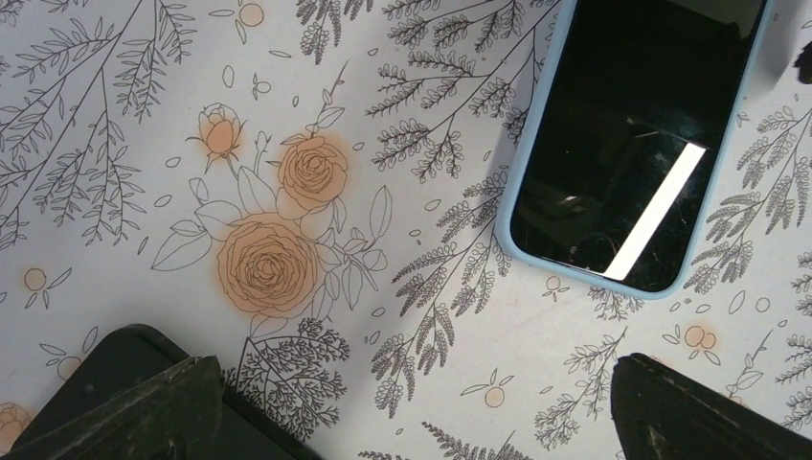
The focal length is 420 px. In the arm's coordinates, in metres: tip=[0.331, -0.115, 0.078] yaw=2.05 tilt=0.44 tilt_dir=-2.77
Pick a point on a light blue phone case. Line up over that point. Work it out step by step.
Light blue phone case: at (574, 272)
Where the gripper would land: (406, 315)
Offset right in the image ~ 0.064 m
Offset up in the image ~ 0.017 m
Image right, in the arm's axes = (cos(yaw), sin(yaw)) = (cos(2.05), sin(2.05)) = (-0.461, 0.887)
Image up, in the arm's axes = (-sin(yaw), cos(yaw)) = (-0.887, -0.461)
Move = offset right * image right + offset up * image up = 0.064 * (-0.461, 0.887) + 0.017 * (-0.887, -0.461) = (-0.045, 0.049) m
Goal = tip + move = (0.331, -0.115) + (-0.045, 0.049) = (0.286, -0.066) m
Distance to move = sqrt((-0.045)**2 + 0.049**2) = 0.067 m
Lined up to begin with (within 0.02 m)? 0.067 >= 0.02, so no
